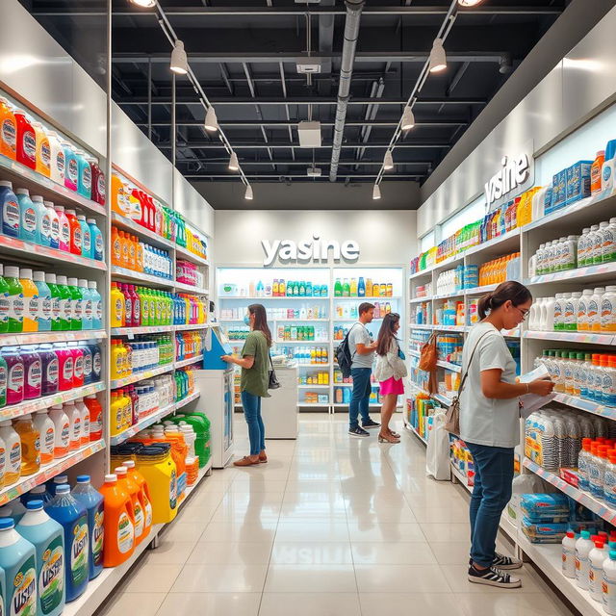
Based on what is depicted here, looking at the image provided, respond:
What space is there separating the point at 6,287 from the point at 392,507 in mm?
3651

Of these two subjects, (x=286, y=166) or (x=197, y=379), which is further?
(x=286, y=166)

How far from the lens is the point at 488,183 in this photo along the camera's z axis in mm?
5582

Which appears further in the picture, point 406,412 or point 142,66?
point 406,412

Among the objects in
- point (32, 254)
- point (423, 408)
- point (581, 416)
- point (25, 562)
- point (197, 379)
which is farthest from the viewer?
point (423, 408)

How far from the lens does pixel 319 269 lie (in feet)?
34.1

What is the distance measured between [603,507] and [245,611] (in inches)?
76.8

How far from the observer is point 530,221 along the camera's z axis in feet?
12.3

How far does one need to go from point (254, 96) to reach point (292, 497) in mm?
5229

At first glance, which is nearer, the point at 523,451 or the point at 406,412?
the point at 523,451

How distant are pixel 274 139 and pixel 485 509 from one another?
7922mm

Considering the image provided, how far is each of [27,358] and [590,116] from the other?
3623 millimetres

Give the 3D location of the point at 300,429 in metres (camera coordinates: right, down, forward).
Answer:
(-0.11, 1.88, 8.38)

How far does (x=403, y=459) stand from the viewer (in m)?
6.44

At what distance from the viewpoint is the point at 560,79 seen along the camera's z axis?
384 centimetres

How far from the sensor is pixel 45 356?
2.75 m

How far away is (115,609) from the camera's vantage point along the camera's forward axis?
303cm

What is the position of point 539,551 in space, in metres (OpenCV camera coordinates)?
(1.43, 1.50, 3.34)

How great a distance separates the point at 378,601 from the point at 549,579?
109cm

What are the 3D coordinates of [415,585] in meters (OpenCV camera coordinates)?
(0.65, 1.69, 3.31)

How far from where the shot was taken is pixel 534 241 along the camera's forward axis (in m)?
3.75

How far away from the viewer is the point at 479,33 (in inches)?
240

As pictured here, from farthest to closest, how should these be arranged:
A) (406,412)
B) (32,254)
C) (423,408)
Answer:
(406,412)
(423,408)
(32,254)
